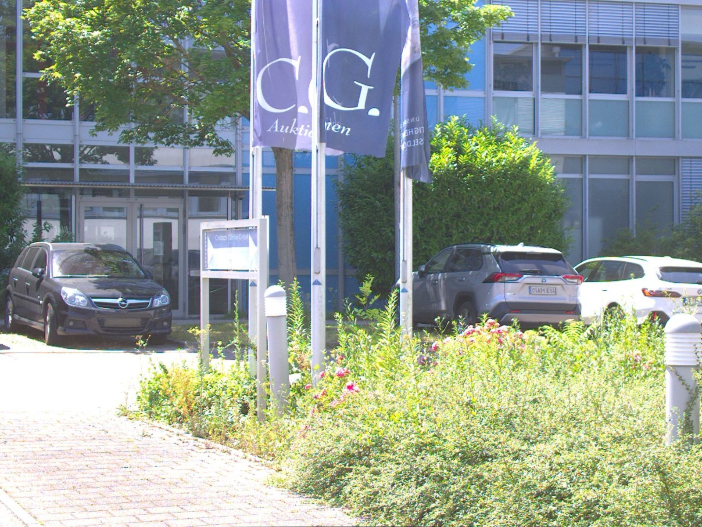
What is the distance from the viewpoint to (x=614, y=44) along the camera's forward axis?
35443mm

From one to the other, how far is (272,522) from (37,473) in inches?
91.8

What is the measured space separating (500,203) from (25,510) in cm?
2255

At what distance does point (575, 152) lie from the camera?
3521cm

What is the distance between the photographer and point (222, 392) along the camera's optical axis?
12365 millimetres

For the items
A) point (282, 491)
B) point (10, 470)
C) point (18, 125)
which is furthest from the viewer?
point (18, 125)

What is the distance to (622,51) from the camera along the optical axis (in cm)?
4103

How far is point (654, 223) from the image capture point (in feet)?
110

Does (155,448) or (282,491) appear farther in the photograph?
(155,448)

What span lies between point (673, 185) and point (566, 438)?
29.4 metres

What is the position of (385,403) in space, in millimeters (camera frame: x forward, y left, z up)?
(8734, -203, -808)

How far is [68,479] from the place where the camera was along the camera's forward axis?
9443mm

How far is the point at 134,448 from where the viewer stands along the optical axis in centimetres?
1114

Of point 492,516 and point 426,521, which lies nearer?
point 492,516

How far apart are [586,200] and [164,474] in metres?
22.9

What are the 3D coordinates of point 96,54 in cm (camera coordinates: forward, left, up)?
(2292, 388, 316)

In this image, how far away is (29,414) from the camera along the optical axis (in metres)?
13.5

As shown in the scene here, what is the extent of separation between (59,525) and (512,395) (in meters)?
2.73

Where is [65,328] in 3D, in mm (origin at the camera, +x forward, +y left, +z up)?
(21436, 4075, -920)

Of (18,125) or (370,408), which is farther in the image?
(18,125)

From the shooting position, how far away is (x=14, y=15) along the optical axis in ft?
117

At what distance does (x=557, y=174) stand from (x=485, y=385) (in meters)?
21.3

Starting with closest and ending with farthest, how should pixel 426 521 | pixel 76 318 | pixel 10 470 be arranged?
pixel 426 521 < pixel 10 470 < pixel 76 318
